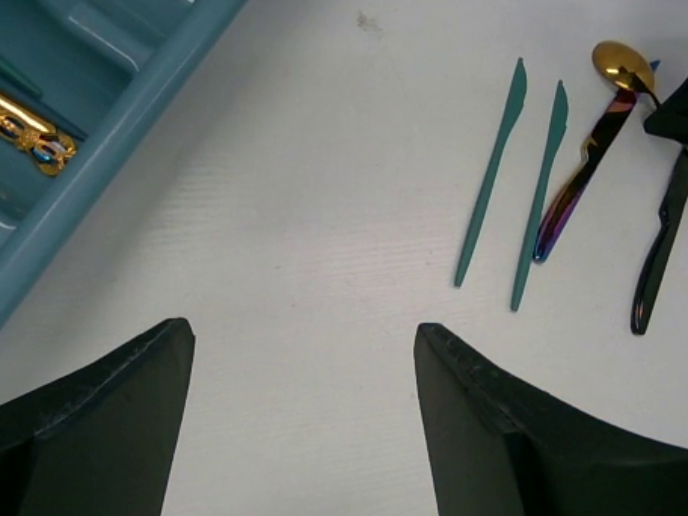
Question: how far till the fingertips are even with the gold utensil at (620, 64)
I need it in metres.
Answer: 0.347 metres from the fingertips.

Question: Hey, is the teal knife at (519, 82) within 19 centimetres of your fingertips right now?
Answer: no

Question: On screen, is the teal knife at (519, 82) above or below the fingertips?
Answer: The teal knife at (519, 82) appears above the fingertips in the picture.

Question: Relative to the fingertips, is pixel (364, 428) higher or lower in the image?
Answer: Pixel (364, 428) is lower in the image.

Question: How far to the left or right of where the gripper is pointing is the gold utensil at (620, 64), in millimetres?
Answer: 244 millimetres to the right, roughly.

